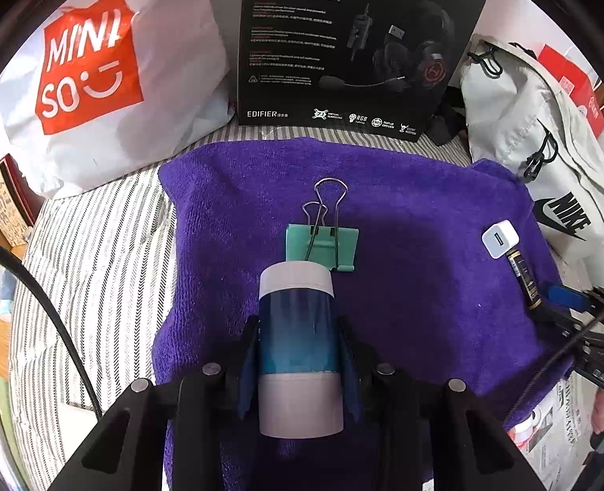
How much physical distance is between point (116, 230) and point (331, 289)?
16.2 cm

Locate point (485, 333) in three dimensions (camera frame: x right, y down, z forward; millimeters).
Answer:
(141, 64, 138)

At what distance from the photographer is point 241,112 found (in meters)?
0.206

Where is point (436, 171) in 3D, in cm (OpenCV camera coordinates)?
(11.4, -6.4, 17.9)

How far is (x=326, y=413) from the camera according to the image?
0.076 meters

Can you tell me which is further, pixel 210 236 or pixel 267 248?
pixel 267 248

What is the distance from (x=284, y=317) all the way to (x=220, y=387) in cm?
3.7

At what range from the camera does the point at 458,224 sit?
0.187 m

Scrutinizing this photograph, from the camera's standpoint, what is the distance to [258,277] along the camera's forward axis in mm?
137

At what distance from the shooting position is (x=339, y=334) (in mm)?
98

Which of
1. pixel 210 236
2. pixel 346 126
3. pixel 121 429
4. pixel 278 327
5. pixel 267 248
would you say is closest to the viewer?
pixel 121 429

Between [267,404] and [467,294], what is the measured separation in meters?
0.160

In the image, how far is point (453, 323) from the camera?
13.9cm

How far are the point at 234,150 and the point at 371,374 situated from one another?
0.146m

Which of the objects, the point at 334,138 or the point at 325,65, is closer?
the point at 325,65

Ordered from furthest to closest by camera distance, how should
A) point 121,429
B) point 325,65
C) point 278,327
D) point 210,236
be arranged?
point 325,65 → point 210,236 → point 278,327 → point 121,429

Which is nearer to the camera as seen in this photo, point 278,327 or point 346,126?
point 278,327

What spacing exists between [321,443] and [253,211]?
0.467ft

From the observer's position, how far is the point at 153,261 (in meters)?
0.139

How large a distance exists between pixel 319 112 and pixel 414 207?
0.424ft

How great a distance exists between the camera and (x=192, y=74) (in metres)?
0.134

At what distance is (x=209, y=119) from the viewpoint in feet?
0.627

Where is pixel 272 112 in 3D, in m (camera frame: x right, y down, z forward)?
(-0.028, -0.130, 0.212)
